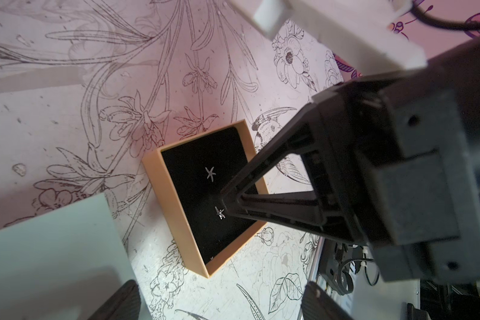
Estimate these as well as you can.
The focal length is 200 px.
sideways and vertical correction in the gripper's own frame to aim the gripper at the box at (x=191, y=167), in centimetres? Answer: 2 centimetres left, then 3 centimetres up
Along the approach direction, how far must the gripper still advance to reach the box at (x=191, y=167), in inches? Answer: 3 inches
